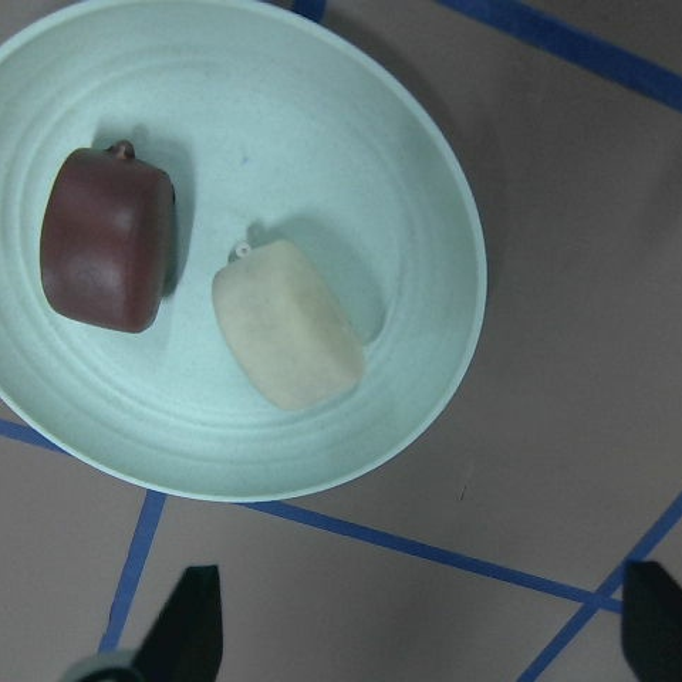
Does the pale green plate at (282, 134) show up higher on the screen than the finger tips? yes
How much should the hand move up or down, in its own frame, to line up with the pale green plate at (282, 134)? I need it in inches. up: 4.8 in
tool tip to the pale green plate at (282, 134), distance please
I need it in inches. 6.1 in
